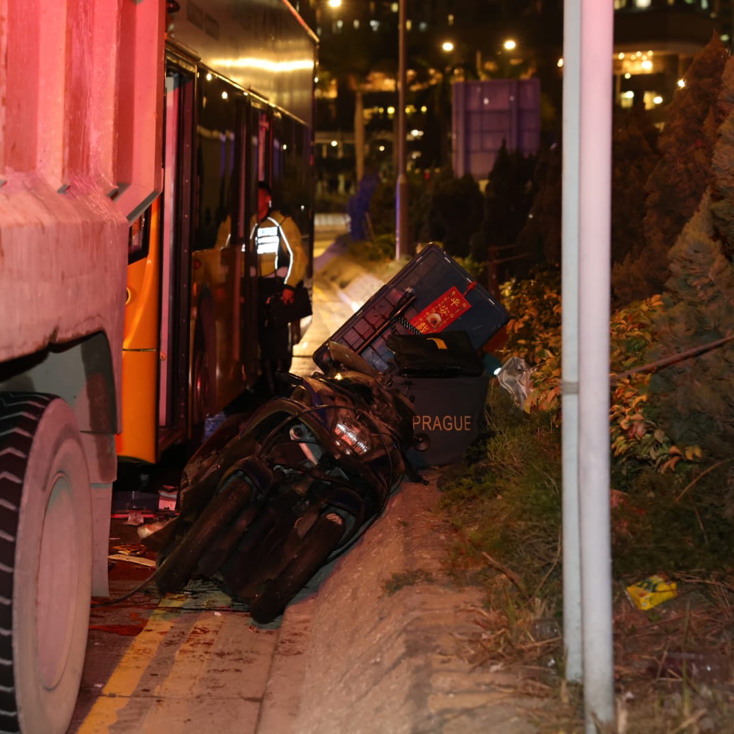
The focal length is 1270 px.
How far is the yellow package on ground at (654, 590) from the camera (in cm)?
475.8
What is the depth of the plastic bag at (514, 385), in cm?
837.5
